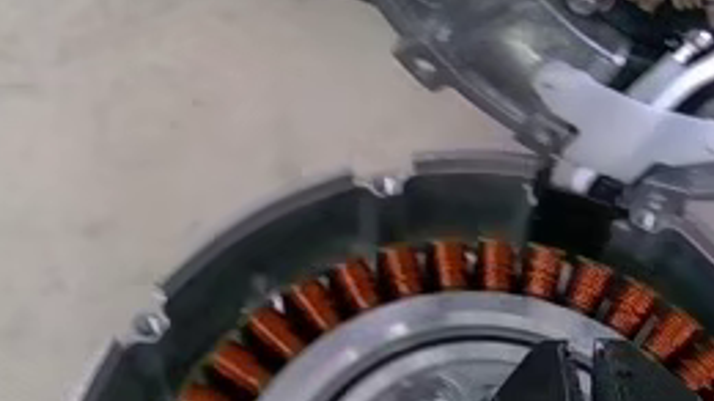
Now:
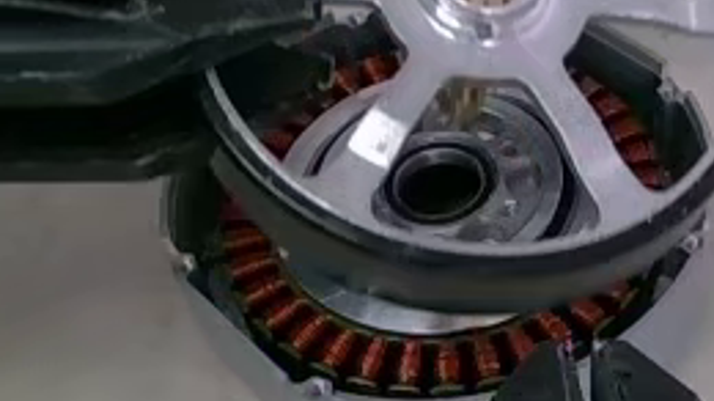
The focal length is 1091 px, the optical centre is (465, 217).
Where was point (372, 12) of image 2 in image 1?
moved
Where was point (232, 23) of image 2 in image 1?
moved
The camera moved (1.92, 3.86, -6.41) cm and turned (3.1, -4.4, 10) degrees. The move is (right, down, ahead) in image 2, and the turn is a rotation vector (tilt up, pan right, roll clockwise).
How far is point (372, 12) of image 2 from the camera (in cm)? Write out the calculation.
Same point in image 1: it moved, so can't triangulate
Estimated depth ≈ 15.2 cm
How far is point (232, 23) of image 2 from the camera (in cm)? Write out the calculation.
Same point in image 1: it moved, so can't triangulate
Estimated depth ≈ 13.6 cm
